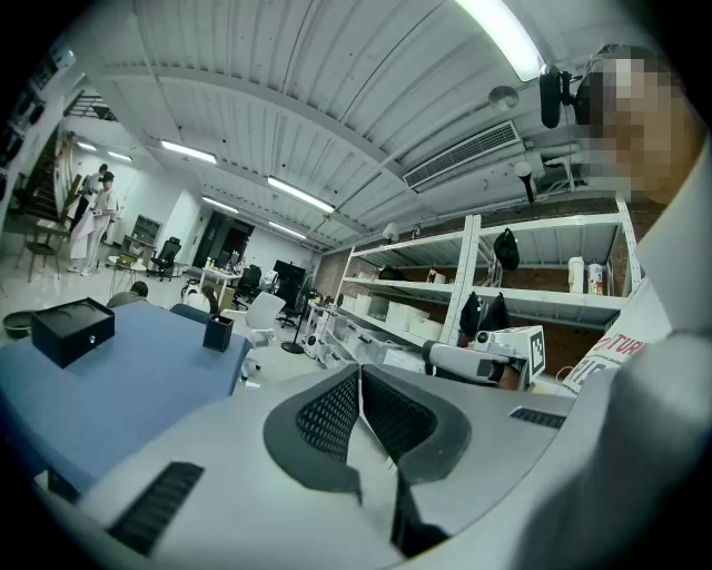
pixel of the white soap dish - no white soap dish in view
depth of the point at (481, 232) - 99cm
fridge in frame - no
